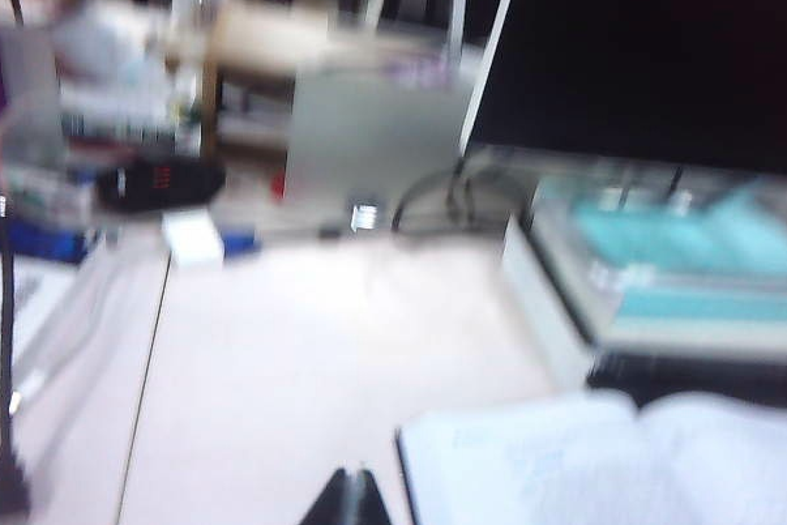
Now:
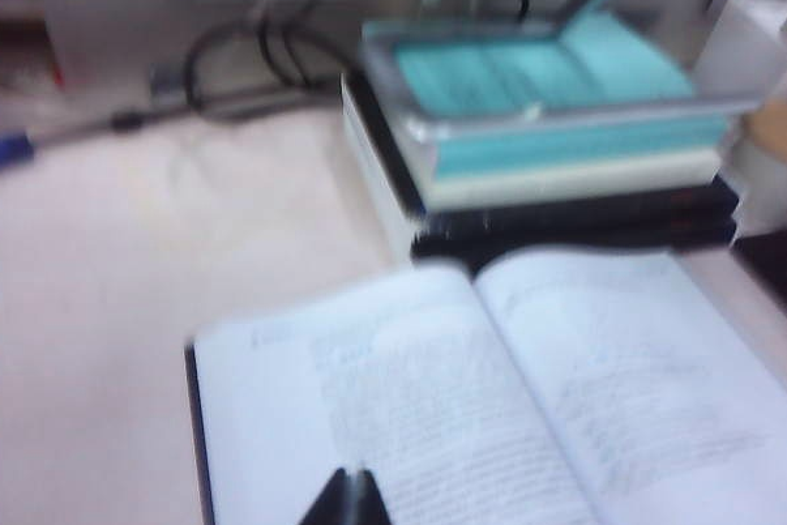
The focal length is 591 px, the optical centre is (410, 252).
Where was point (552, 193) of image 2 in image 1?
[709, 348]
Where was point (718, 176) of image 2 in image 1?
out of view
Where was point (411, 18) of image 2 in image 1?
[579, 181]
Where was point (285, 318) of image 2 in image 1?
[475, 423]
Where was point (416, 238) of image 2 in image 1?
[592, 371]
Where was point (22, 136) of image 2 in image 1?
[252, 234]
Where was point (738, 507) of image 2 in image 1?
out of view
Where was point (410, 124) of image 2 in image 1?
[592, 272]
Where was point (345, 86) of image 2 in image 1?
[514, 228]
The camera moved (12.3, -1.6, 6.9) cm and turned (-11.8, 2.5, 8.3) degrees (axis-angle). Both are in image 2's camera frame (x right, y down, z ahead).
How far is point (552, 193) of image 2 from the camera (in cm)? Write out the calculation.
Same point in image 1: (709, 348)
Lens distortion: small
Corrected for the turn = (709, 348) rotated by (11.8, -2.5, -8.3) degrees = (678, 184)
Disparity in x = 678 - 552 = 126 px
Pixels from centre = 678 - 410 = 268 px
Depth = (focal length × move right - pixels from centre × move ahead) / disparity = (591 × 12.3 - 268 × 6.9) / 126 = (7269.3 - 1849.2) / 126 = 5420.1 / 126 = 43.0 cm
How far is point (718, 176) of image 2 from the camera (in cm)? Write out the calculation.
Same point in image 1: out of view, so can't triangulate
Depth by eye ≈ 48.8 cm
